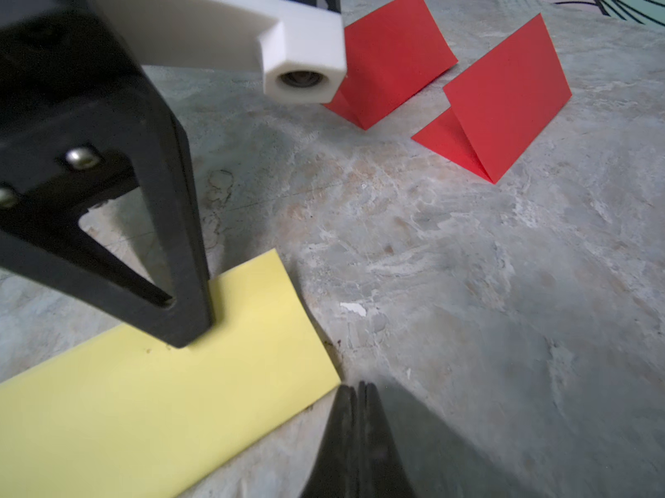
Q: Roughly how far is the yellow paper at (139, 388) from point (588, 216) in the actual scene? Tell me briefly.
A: The Euclidean distance from the yellow paper at (139, 388) to point (588, 216) measures 0.209 meters.
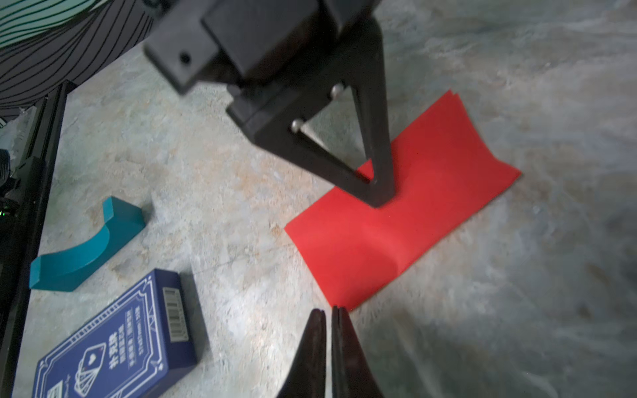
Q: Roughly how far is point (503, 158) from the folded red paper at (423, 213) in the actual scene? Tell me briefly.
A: The Euclidean distance from point (503, 158) to the folded red paper at (423, 213) measures 0.053 meters.
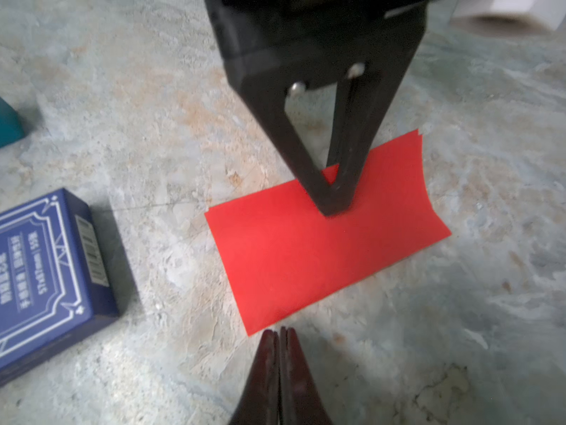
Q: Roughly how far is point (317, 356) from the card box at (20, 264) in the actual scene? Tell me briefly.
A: The Euclidean distance from point (317, 356) to the card box at (20, 264) measures 0.125 meters.
